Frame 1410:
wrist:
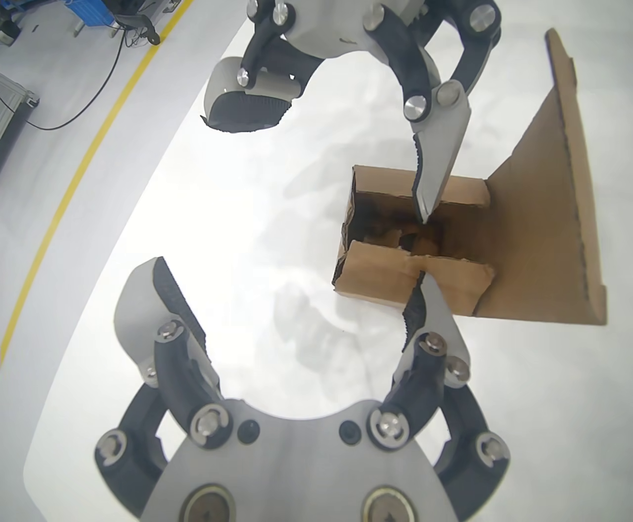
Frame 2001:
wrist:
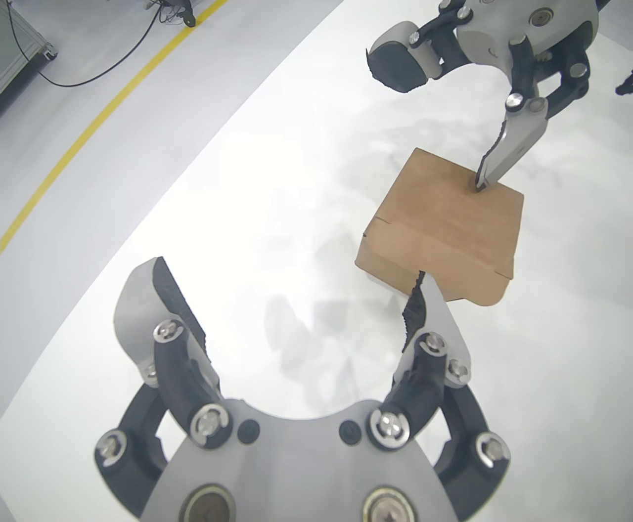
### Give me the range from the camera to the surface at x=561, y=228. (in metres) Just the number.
0.22

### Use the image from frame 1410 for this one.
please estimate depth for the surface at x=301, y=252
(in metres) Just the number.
0.24

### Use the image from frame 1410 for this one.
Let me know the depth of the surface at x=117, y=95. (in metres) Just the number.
1.41

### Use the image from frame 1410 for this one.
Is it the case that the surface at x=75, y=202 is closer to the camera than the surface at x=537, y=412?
No

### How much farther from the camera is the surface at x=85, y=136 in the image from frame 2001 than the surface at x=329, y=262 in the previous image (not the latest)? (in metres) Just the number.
1.09

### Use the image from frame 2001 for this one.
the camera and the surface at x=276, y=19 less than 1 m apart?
No

